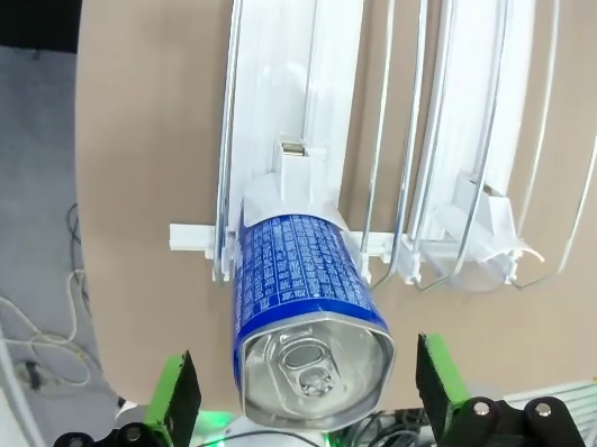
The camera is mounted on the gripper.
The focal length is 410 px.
Quick check: width of the blue-and-white can seen at (306, 310)? 1.8 in
Give the depth of the blue-and-white can seen at (306, 310) relative to the camera. 4.4 in
Tell me the distance between the camera and the white dispenser seen at (299, 85). 8.3 in
